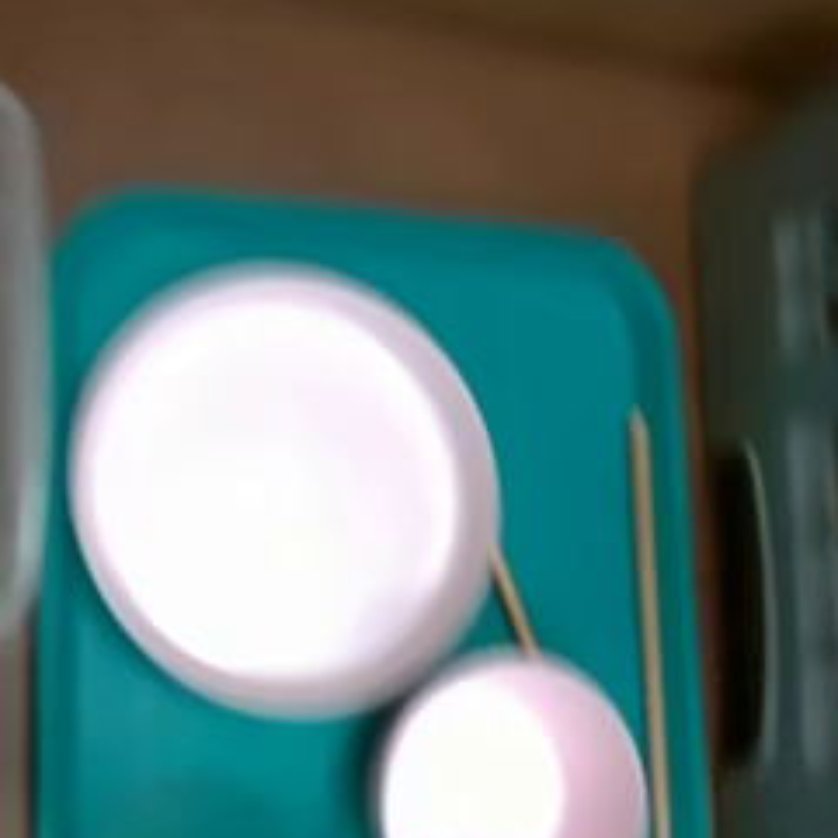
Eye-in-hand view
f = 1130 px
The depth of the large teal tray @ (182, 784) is 18.3 inches.
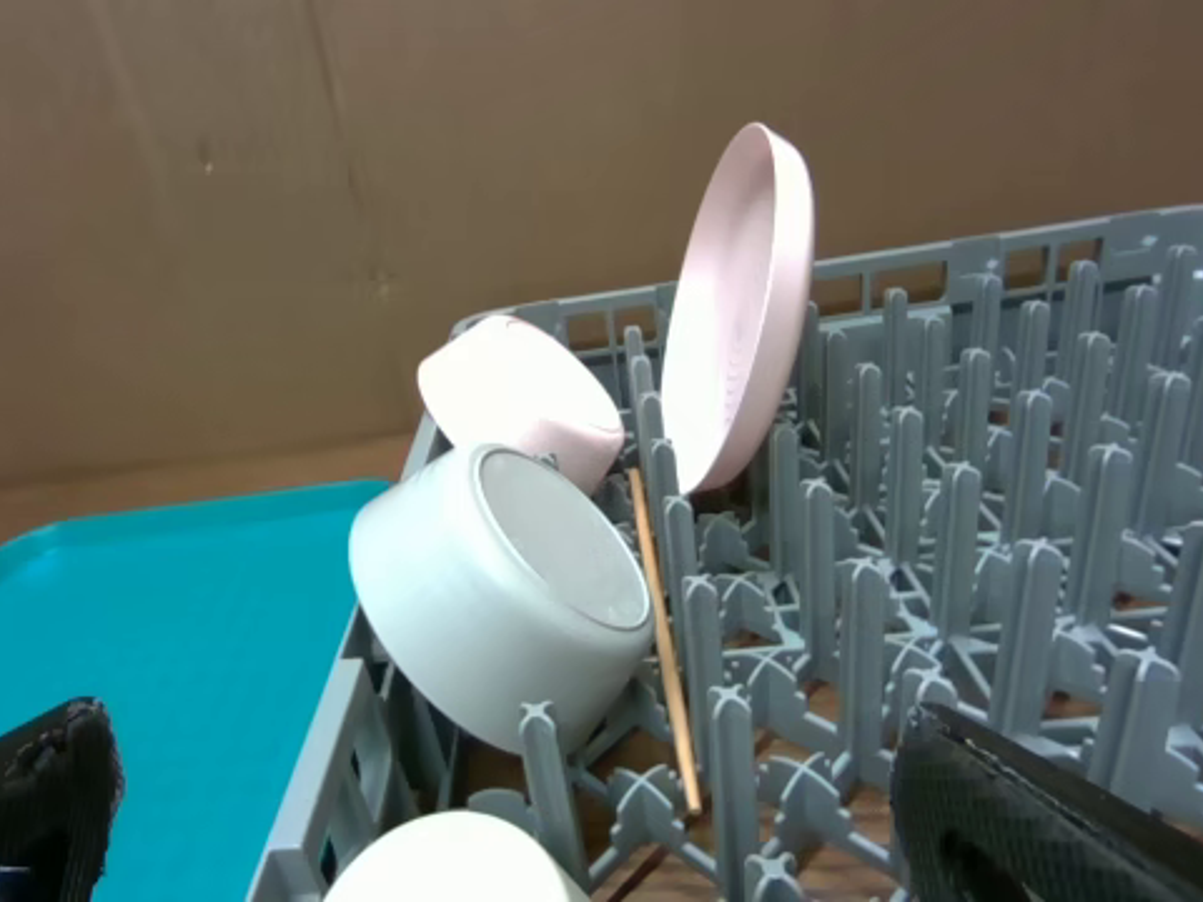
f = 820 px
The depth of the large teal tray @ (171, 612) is 18.7 inches.
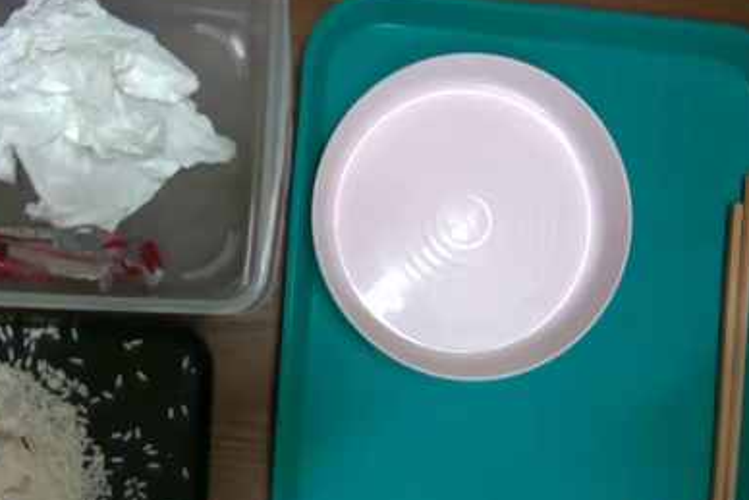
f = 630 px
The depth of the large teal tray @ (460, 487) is 15.0 inches.
